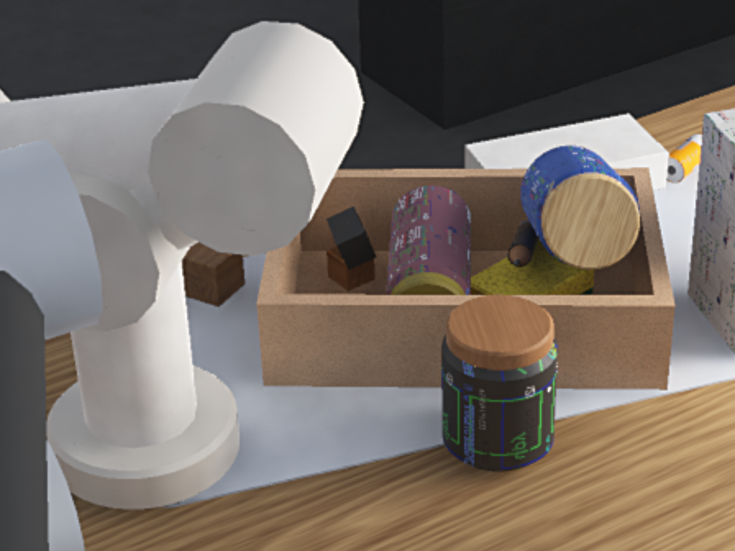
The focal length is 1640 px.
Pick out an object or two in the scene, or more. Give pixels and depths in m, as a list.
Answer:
- jar (579, 207): 1.196 m
- block (212, 274): 1.316 m

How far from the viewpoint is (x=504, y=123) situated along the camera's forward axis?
296.3cm

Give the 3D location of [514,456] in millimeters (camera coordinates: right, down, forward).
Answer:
(101, 125, 1136)

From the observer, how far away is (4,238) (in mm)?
683

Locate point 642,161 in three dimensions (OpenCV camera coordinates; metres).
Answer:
(0.239, -0.099, 1.445)

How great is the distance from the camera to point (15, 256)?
0.683m

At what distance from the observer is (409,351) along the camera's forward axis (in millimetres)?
1216

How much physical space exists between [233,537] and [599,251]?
0.339 m

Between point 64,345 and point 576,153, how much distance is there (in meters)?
0.430

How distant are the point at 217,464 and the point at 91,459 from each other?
8.8 cm

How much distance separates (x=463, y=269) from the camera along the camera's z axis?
4.094 ft

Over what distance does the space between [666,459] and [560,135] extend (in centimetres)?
41.2

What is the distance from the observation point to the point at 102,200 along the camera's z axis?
0.997 metres

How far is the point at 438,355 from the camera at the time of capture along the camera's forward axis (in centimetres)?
121.6

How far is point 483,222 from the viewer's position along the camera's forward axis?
137.0 centimetres
